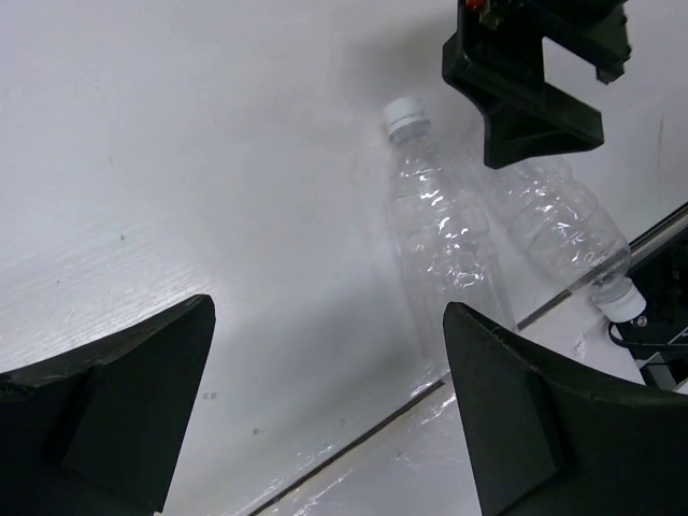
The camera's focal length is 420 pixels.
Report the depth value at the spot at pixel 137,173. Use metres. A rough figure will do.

0.30 m from the camera.

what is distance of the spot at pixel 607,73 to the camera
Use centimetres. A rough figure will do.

Somewhere near 21 cm.

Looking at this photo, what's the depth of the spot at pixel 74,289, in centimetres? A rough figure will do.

About 28 cm from the camera.

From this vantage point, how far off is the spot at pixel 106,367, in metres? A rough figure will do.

0.09 m or so.

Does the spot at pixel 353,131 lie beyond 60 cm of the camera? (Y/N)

N.

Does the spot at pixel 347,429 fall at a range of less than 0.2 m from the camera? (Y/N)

N.

